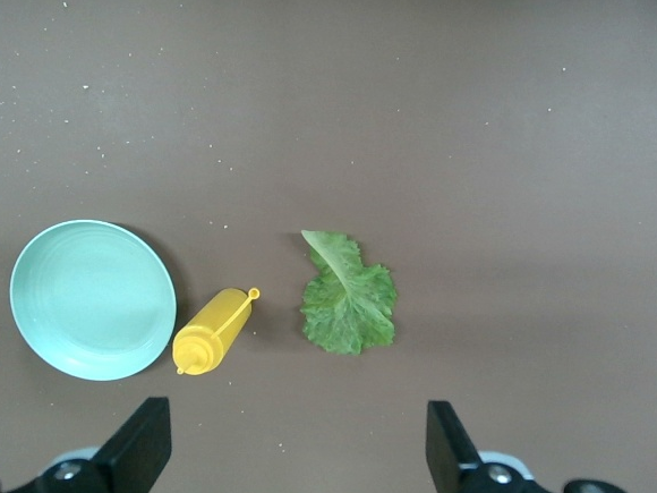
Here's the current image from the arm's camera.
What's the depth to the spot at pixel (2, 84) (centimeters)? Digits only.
50.2
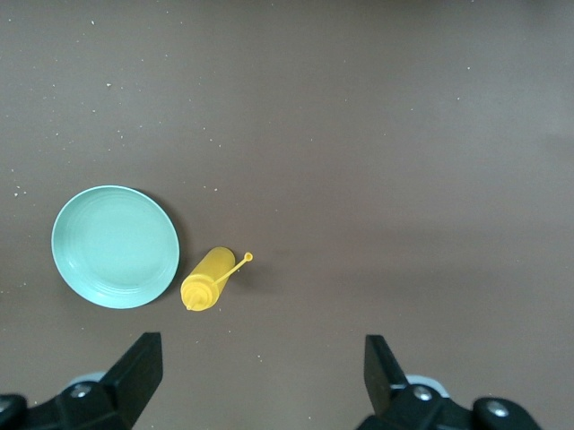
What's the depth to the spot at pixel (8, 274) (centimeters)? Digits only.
56.7
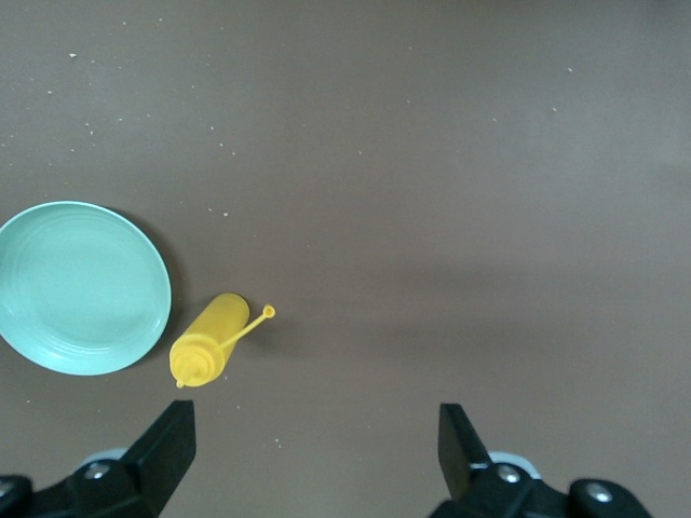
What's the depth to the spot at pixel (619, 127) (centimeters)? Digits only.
49.3
